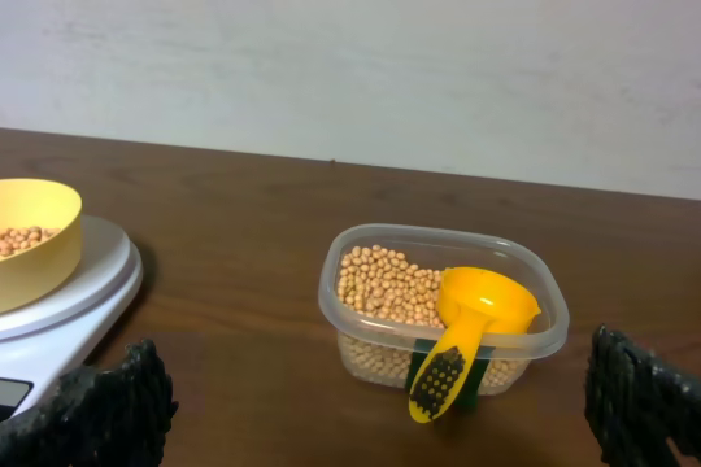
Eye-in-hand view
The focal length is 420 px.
Depth estimate for the yellow scoop, please. Tell me briefly.
Estimated at 11.1 in.

How far is the scale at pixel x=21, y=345 from the end of the gripper fingers? Tell me briefly.
Looks like 11.0 in.

If you want to line up with the pale yellow bowl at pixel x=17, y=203, is it a left or a right move? Tell me briefly.
Left, that's it.

How far forward is the pale yellow bowl, measured from the fingertips along where the gripper points? Tell me briefly.
Something like 8.8 in.

Left or right: which way must the jaws travel to line up with the yellow scoop? Tell me briefly.
Right, judging by the image.

